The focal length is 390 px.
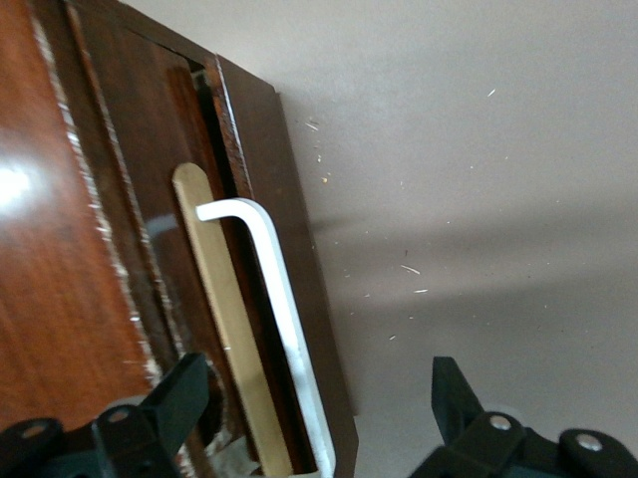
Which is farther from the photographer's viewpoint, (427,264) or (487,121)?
(427,264)

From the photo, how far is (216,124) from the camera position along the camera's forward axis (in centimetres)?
22.4

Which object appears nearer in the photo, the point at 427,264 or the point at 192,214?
the point at 192,214

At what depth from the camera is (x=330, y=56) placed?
12.03 inches

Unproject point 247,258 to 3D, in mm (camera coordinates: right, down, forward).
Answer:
(-41, 8, 213)

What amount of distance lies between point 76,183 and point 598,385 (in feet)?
1.293

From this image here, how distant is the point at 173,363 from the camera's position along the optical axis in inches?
5.95

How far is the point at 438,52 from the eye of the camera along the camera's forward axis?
291 mm

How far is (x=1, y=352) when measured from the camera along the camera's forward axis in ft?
0.517

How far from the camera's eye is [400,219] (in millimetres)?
322

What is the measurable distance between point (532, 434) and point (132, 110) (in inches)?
6.94

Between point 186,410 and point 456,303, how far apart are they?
0.828 feet

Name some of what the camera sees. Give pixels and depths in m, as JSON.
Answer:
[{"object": "thin pale wood strip", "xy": [224, 329], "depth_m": 0.181}, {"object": "handle", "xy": [284, 319], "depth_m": 0.187}]

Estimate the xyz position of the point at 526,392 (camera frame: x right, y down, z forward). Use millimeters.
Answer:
(178, 130, 333)

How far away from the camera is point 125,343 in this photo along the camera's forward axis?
14.4 centimetres

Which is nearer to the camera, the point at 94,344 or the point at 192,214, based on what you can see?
the point at 94,344

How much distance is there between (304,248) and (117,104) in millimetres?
183

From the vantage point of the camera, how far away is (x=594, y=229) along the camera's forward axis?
0.296 metres
